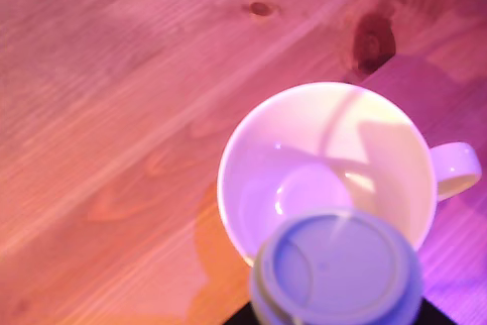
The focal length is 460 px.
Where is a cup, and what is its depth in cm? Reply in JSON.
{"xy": [330, 145], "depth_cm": 20.3}
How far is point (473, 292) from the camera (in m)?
0.231
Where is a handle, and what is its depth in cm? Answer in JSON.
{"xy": [458, 169], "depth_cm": 17.9}
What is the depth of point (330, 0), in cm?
28.0
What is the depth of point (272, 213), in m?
0.207
